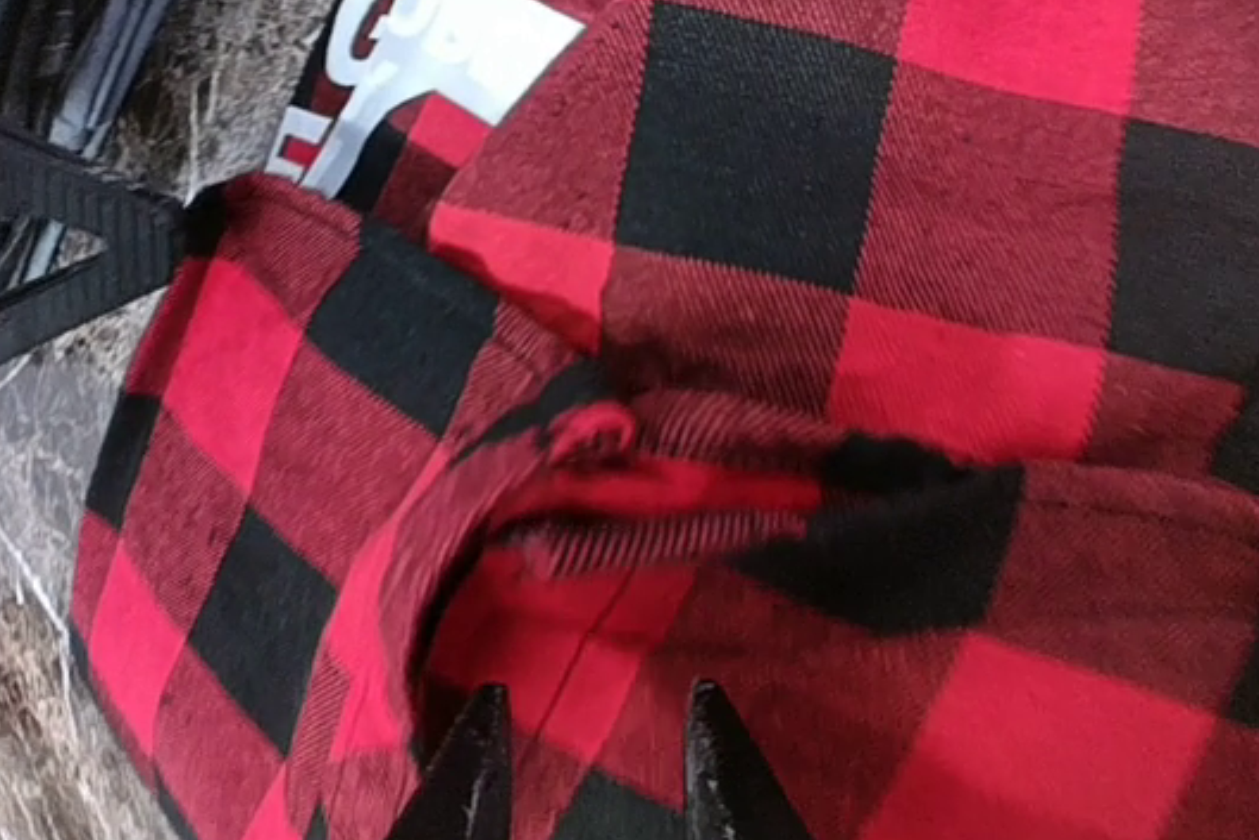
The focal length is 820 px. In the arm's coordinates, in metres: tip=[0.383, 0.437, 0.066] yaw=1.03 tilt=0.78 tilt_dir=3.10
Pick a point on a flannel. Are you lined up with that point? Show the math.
Flannel: at (879, 358)
Spot straight below the gripper: (657, 678)
Gap right in the image ≈ 0.033 m
Gap up in the image ≈ 0.046 m
Image right, in the arm's axes = (cos(yaw), sin(yaw)) = (cos(1.03), sin(1.03)) = (0.515, 0.857)
Image up, in the arm's axes = (-sin(yaw), cos(yaw)) = (-0.857, 0.515)
Move = gap right × image right + gap up × image up = 0.033 × (0.515, 0.857) + 0.046 × (-0.857, 0.515) = (-0.022, 0.052) m
New position = tip + move = (0.383, 0.437) + (-0.022, 0.052) = (0.361, 0.489) m
Length of the move = √((-0.022)² + 0.052²) = 0.056 m
Lined up (within 0.02 m)? 0.056 ≥ 0.02, so no
